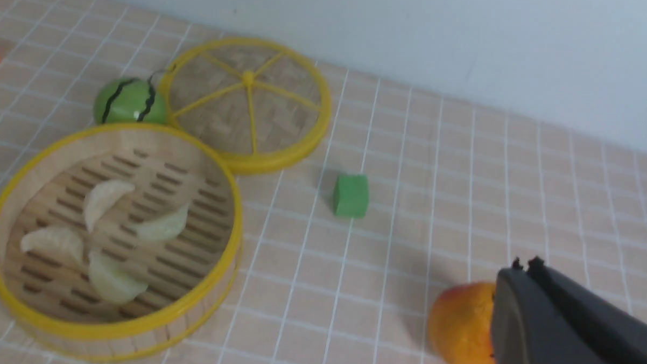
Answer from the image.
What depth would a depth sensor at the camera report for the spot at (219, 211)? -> 0.519 m.
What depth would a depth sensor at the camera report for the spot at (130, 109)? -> 0.543 m.
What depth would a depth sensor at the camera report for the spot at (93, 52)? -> 0.692 m.
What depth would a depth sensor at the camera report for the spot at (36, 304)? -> 0.439 m.
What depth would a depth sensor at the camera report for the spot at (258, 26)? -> 0.726 m.
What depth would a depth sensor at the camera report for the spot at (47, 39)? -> 0.697 m.
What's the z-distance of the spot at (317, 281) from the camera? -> 0.529 m.
